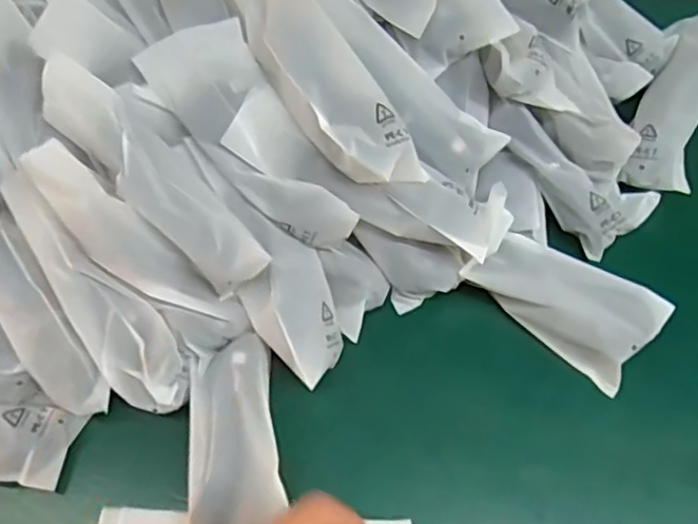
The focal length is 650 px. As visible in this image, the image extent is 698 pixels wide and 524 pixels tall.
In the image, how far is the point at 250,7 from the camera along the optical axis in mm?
357

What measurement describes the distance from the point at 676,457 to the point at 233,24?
340 mm

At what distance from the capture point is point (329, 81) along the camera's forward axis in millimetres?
339

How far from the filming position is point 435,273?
378 mm

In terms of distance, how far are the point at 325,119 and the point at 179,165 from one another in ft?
0.274

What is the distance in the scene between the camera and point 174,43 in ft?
1.148

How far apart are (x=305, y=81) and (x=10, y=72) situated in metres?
0.167

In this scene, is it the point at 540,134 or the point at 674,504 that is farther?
the point at 540,134

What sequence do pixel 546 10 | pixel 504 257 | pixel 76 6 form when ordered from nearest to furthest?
pixel 76 6 < pixel 504 257 < pixel 546 10

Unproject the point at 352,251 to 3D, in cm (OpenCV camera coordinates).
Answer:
(0.2, -0.7, 38.3)

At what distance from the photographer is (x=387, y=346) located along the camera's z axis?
385 mm

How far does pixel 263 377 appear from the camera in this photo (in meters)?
0.351

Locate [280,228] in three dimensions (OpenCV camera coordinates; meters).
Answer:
(-0.038, -0.019, 0.361)

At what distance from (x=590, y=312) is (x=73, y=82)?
30.3cm

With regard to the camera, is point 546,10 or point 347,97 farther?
point 546,10

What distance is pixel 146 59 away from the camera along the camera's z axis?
35.7cm

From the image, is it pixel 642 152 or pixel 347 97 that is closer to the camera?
pixel 347 97

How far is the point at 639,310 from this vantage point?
0.358 m

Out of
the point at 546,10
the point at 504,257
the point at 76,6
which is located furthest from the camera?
the point at 546,10

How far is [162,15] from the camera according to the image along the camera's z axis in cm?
38.2

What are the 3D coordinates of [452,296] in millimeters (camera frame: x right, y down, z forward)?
(63, 21, 394)

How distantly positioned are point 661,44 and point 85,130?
37.9cm

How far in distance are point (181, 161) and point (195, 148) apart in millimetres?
12
